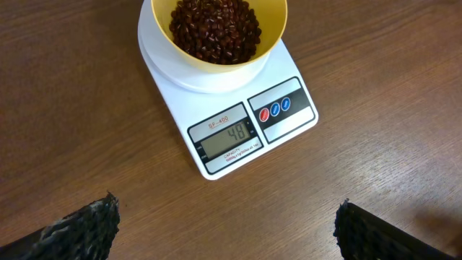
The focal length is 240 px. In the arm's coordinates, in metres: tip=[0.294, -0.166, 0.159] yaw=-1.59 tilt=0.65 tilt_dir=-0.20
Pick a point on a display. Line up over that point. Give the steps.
Display: at (215, 144)
Where the gripper would land: (208, 187)
Gap right in the image ≈ 0.005 m
Gap up in the image ≈ 0.045 m
Image right, in the arm's axes = (cos(yaw), sin(yaw)) = (cos(-1.59), sin(-1.59)) = (-0.019, -1.000)
Image up, in the arm's axes = (-sin(yaw), cos(yaw)) = (1.000, -0.019)
Move = gap right * image right + gap up * image up = 0.005 * (-0.019, -1.000) + 0.045 * (1.000, -0.019) = (0.045, -0.006) m
Goal = tip + move = (0.294, -0.166) + (0.045, -0.006) = (0.339, -0.172) m
Distance to move = sqrt(0.045^2 + (-0.006)^2) = 0.045 m
Lined up already (within 0.02 m)? 0.045 >= 0.02, so no
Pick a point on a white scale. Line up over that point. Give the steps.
White scale: at (242, 109)
Where the gripper would land: (208, 187)
Gap right in the image ≈ 0.033 m
Gap up in the image ≈ 0.085 m
Image right, in the arm's axes = (cos(yaw), sin(yaw)) = (cos(-1.59), sin(-1.59)) = (-0.019, -1.000)
Image up, in the arm's axes = (-sin(yaw), cos(yaw)) = (1.000, -0.019)
Move = gap right * image right + gap up * image up = 0.033 * (-0.019, -1.000) + 0.085 * (1.000, -0.019) = (0.084, -0.035) m
Goal = tip + move = (0.294, -0.166) + (0.084, -0.035) = (0.378, -0.201) m
Distance to move = sqrt(0.084^2 + (-0.035)^2) = 0.091 m
Lined up already (within 0.02 m)? 0.091 >= 0.02, so no
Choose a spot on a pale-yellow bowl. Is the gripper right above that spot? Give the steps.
Pale-yellow bowl: at (268, 13)
Where the gripper would land: (208, 187)
Gap right in the image ≈ 0.052 m
Gap up in the image ≈ 0.174 m
Image right, in the arm's axes = (cos(yaw), sin(yaw)) = (cos(-1.59), sin(-1.59)) = (-0.019, -1.000)
Image up, in the arm's axes = (-sin(yaw), cos(yaw)) = (1.000, -0.019)
Move = gap right * image right + gap up * image up = 0.052 * (-0.019, -1.000) + 0.174 * (1.000, -0.019) = (0.173, -0.055) m
Goal = tip + move = (0.294, -0.166) + (0.173, -0.055) = (0.467, -0.221) m
Distance to move = sqrt(0.173^2 + (-0.055)^2) = 0.182 m
Lined up (within 0.02 m)? 0.182 >= 0.02, so no
